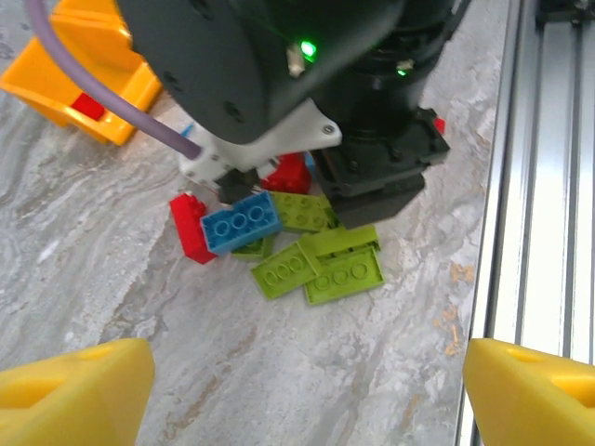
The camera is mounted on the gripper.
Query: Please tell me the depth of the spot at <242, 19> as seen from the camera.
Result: 3 inches
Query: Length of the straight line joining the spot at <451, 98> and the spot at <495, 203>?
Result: 4 inches
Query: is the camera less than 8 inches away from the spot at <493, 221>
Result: no
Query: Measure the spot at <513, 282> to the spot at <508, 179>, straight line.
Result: 3 inches
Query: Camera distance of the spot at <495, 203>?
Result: 12 inches
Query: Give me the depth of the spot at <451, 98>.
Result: 13 inches
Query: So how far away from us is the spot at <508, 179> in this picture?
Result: 12 inches
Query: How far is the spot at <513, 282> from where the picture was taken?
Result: 11 inches
